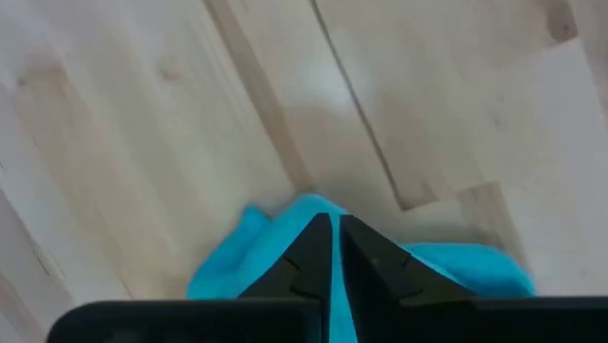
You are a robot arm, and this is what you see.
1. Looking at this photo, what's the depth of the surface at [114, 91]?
0.176 metres from the camera.
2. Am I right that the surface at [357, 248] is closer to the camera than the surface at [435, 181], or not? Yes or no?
yes
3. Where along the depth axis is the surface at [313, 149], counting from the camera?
Approximately 0.161 metres.
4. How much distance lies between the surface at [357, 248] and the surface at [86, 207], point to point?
0.186 metres or so.
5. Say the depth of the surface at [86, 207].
0.201 metres, roughly.
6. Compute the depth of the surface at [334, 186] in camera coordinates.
It's about 0.163 metres away.
